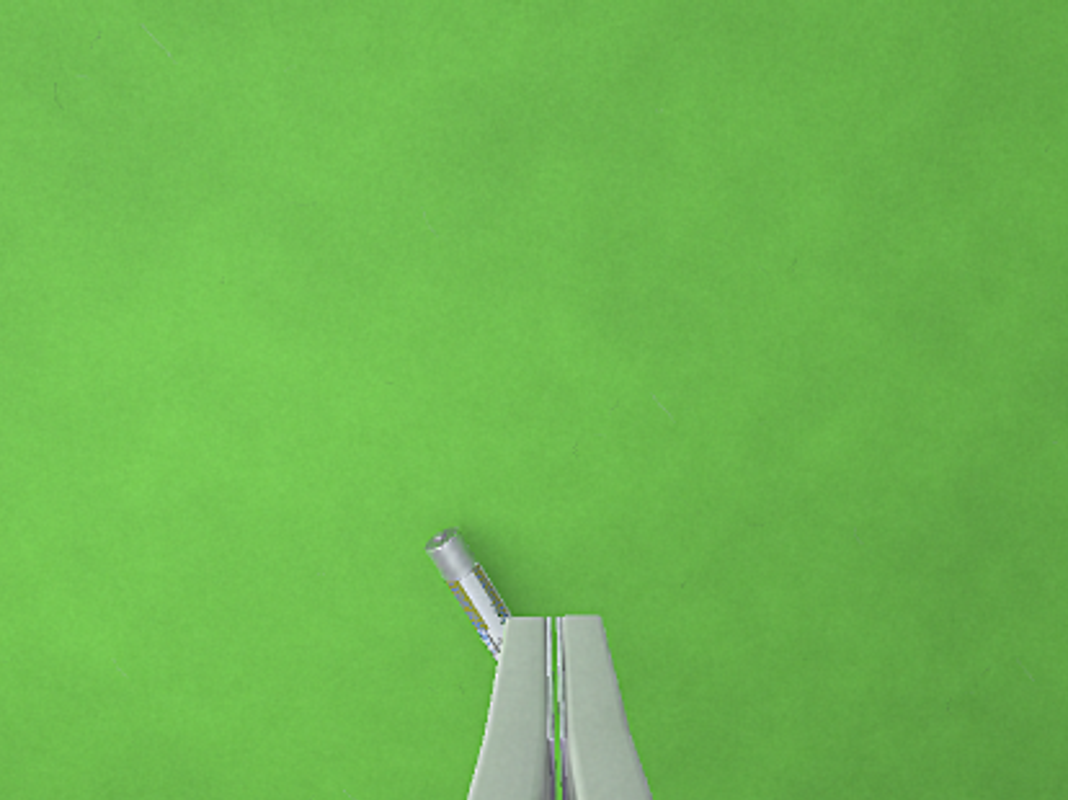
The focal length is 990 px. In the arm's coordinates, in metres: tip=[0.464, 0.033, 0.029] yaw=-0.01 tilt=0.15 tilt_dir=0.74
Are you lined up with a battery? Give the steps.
Battery: pixel (470, 587)
Where the gripper would land: (495, 410)
Offset right in the picture ≈ -0.011 m
Offset up in the picture ≈ -0.046 m
Picture right, in the arm's axes = (cos(yaw), sin(yaw)) = (cos(-0.01), sin(-0.01)) = (1.000, -0.010)
Picture up, in the arm's axes = (-sin(yaw), cos(yaw)) = (0.010, 1.000)
Move = offset right * picture right + offset up * picture up = -0.011 * (1.000, -0.010) + (-0.046) * (0.010, 1.000) = (-0.011, -0.046) m
New position = tip + move = (0.464, 0.033) + (-0.011, -0.046) = (0.453, -0.013) m
Distance to move = sqrt((-0.011)^2 + (-0.046)^2) = 0.047 m
Lined up (within 0.02 m)? 0.047 >= 0.02, so no
